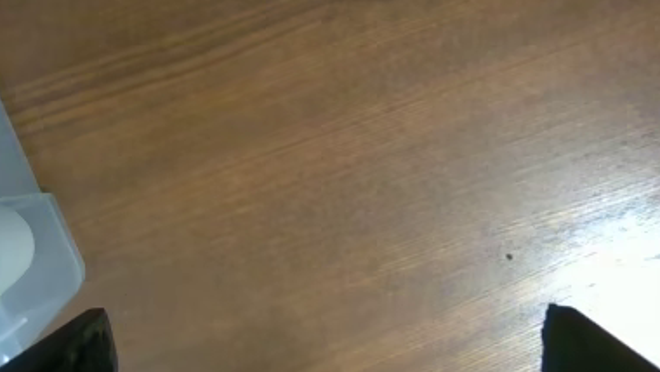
Question: How far is the surface at (0, 23) from where the picture was taken in metres?
Answer: It's roughly 0.378 meters from the lens.

Question: How far is the surface at (167, 53) from where the picture was taken in metres?
Answer: It's roughly 0.383 meters from the lens.

Question: How far is the surface at (402, 232) from where the picture was taken in metres?
Answer: It's roughly 0.403 meters from the lens.

Question: How far is the surface at (509, 162) from where the picture was taken in metres?
Answer: It's roughly 0.398 meters from the lens.

Question: How far is the surface at (447, 318) from where the picture was taken in metres?
Answer: It's roughly 0.413 meters from the lens.

Question: How far is the surface at (443, 152) from where the picture was taken in metres?
Answer: It's roughly 0.396 meters from the lens.

Question: how far away is the surface at (542, 84) from the camera in this shot
Report lengths in metres.
Answer: Depth: 0.390 meters.

Question: Please compute the straight-line distance between the surface at (167, 53) and the surface at (509, 162). Report lengths in metres.
Answer: That's roughly 0.251 meters.

